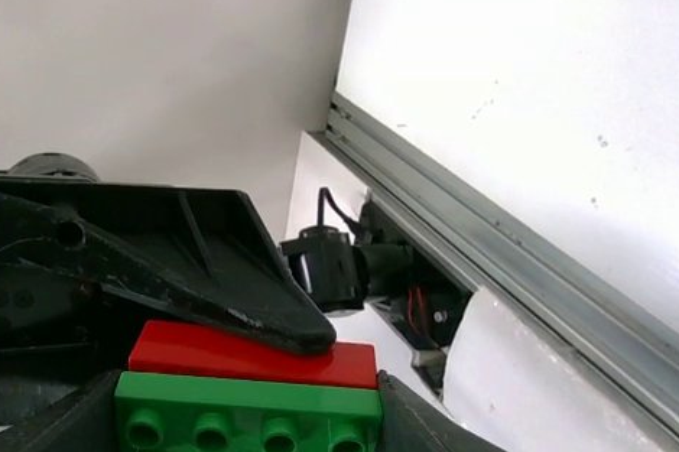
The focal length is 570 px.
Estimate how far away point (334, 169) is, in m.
0.743
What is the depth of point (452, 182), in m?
0.545
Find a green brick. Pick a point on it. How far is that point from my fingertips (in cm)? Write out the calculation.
Where the fingertips would meet: at (248, 383), depth ≈ 14.9 cm
Green brick: at (208, 436), depth ≈ 13.4 cm
Ahead = object depth - fingertip depth = 13.4 - 14.9 = -1.5 cm
Right of the fingertips ≈ -0.9 cm
Down from the fingertips ≈ 1.1 cm
Straight-line distance = √(ahead² + right² + down²) = √((-1.5)² + (-0.9)² + 1.1²) = 2.1 cm
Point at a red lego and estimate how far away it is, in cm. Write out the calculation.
Pixel: (169, 347)
Opposite edges: (136, 345), (375, 364)
Size in pixels = √((375 - 136)² + (364 - 345)²) = 240 px
Physical size ≈ 6.2 cm
Depth = focal length · physical size / size in pixels = 570 · 6.2 / 240 = 14.7 cm
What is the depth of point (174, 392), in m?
0.132
